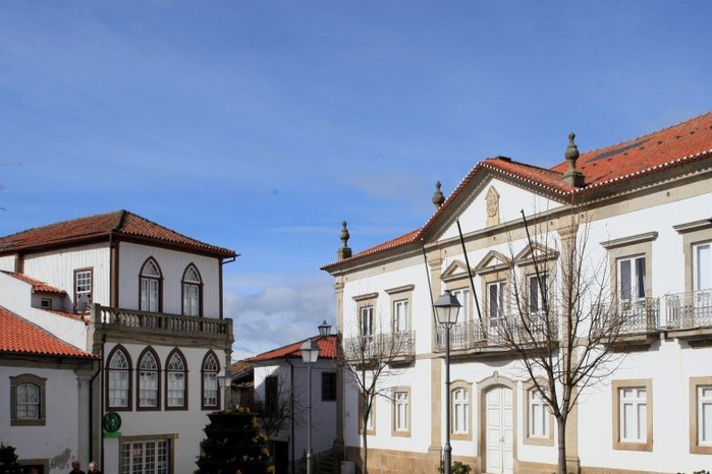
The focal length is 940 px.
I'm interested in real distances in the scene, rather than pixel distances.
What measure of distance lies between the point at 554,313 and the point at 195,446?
54.5ft

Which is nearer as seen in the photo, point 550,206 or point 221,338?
point 550,206

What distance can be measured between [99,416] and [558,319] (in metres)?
16.1

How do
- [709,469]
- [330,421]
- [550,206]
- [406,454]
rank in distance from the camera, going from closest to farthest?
[709,469], [550,206], [406,454], [330,421]

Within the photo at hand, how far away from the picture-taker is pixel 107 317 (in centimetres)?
3274

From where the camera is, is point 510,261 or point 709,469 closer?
point 709,469

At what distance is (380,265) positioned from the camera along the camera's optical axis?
35284 mm

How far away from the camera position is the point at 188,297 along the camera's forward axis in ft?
120

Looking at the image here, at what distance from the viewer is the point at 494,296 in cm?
2911

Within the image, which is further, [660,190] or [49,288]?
[49,288]

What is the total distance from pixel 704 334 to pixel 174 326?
2005 cm

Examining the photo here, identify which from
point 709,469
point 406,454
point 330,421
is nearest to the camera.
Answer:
point 709,469

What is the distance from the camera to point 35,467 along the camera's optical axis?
97.8 feet

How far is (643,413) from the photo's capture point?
23.5 m

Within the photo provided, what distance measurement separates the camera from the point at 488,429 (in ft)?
95.1

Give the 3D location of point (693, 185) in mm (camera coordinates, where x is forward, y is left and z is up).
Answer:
(22343, -8106, 1236)

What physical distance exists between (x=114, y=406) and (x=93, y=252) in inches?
223

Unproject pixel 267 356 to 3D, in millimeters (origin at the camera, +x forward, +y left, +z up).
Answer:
(44688, 4220, -5713)

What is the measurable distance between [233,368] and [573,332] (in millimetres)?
35261

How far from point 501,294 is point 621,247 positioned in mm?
5155

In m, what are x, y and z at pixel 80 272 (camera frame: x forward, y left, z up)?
(34.45, 10.01, -1.29)

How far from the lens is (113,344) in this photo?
32.7 meters

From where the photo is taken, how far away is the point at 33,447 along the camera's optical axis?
97.3 ft
